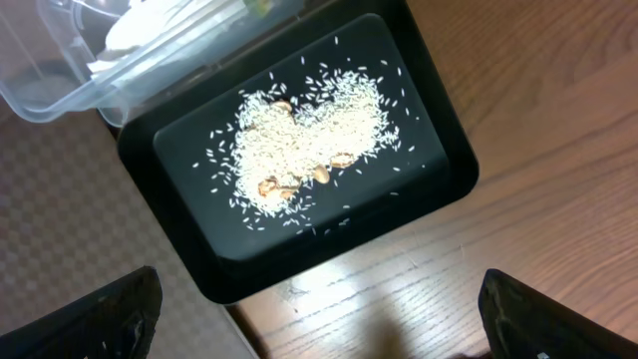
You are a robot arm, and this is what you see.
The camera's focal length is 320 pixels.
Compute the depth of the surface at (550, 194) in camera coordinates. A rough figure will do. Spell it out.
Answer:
thirty centimetres
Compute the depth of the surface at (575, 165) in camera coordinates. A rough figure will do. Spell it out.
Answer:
thirty centimetres
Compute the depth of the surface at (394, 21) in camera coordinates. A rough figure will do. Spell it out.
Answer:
twenty-eight centimetres
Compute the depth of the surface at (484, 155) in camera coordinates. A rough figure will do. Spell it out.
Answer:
thirty centimetres
